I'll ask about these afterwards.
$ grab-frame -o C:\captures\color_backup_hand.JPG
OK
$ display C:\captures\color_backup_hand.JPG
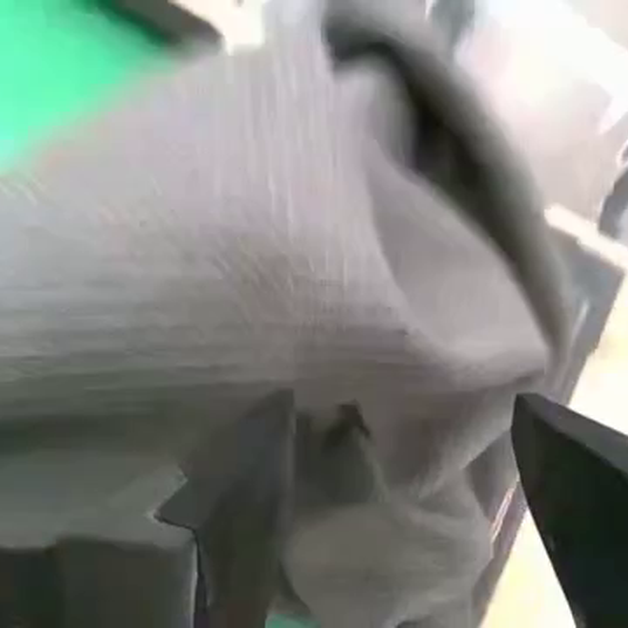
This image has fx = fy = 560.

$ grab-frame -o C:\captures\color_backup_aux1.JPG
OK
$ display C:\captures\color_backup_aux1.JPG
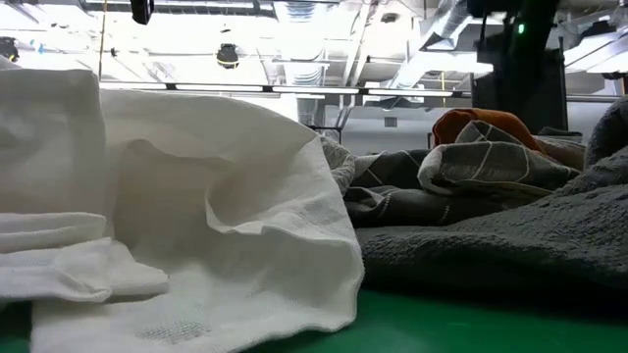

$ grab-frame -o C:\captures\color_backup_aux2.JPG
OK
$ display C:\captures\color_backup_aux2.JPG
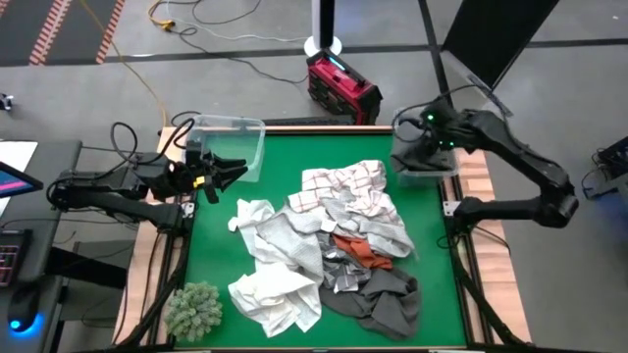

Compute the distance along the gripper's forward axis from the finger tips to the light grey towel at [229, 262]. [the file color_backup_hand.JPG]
I'd say 3.3 cm.
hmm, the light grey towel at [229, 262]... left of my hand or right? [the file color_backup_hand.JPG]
Left, that's it.
